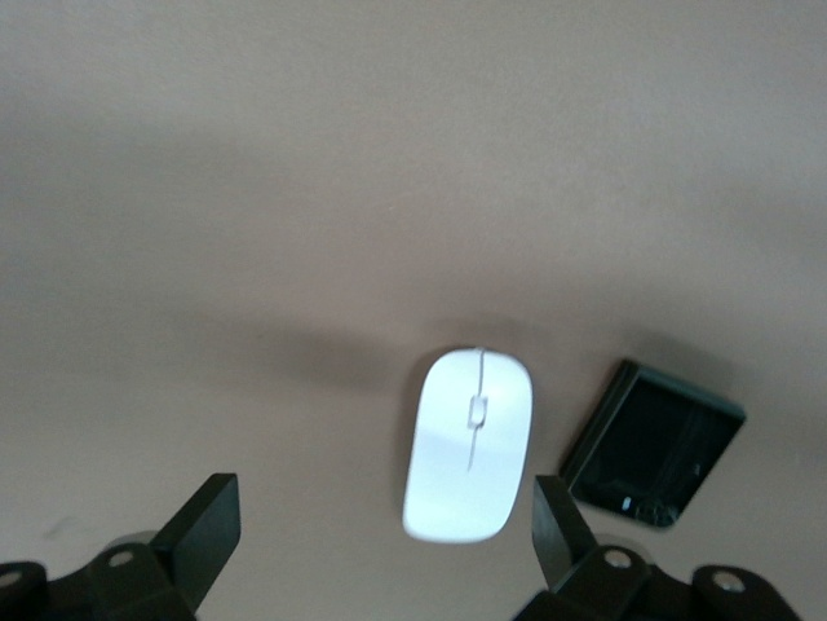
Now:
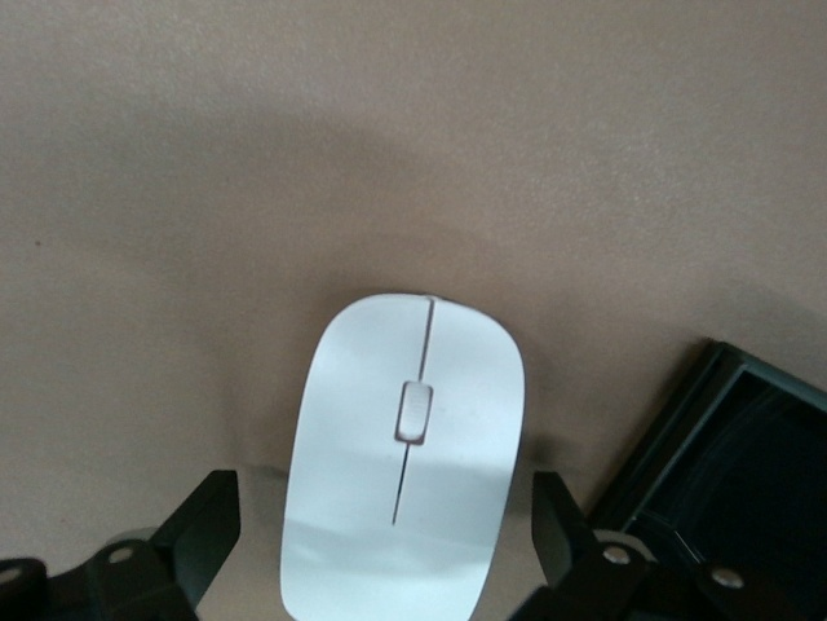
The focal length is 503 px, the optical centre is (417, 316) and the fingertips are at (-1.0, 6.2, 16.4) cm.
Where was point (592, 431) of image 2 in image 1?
[563, 415]
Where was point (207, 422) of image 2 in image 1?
[357, 430]
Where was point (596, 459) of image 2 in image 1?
[565, 431]
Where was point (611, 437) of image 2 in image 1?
[573, 418]
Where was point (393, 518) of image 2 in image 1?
[468, 468]
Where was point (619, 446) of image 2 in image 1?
[577, 423]
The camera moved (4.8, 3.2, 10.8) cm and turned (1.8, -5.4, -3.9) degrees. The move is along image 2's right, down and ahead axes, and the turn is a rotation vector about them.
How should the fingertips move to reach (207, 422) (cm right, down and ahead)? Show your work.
Same point in image 1: (357, 430)
Lens distortion: small
With the camera's turn undone = (357, 430) rotated by (-1.8, 5.4, 3.9) degrees = (396, 443)
Disparity in x = 396 - 207 = 189 px
Pixels from centre = 396 - 417 = -21 px
Depth = (focal length · move right - pixels from centre · move ahead) / disparity = (503 · 4.8 - (-21) · 10.8) / 189 = (2414.4 - (-226.8)) / 189 = 2641.2 / 189 = 14.0 cm
Right of the camera = (x - centre x) · depth / focal length = (207 - 417) · 14.0 / 503 = -5.8 cm
Down from the camera = (y - centre y) · depth / focal length = (422 - 316) · 14.0 / 503 = 3.0 cm
From the fingertips = (right, down, depth) - fingertips = (-5.8, 3.0, 14.0) - (-1.0, 6.2, 16.4) = (-4.8, -3.2, -2.4) cm
Would closing now pinch that exact spot? no
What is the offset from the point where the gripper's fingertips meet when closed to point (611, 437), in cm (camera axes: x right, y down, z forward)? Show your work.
Same point in image 1: (573, 418)
Lens distortion: small, but the point shifts too little to triangulate reliably
Depth by eye ≈ 14.5 cm
Right of the camera = (x - centre x) · depth / focal length = (611 - 417) · 14.5 / 503 = 5.6 cm
Down from the camera = (y - centre y) · depth / focal length = (437 - 316) · 14.5 / 503 = 3.5 cm
From the fingertips = (right, down, depth) - fingertips = (5.6, 3.5, 14.5) - (-1.0, 6.2, 16.4) = (6.6, -2.7, -1.9) cm
Would closing now pinch that exact spot? no
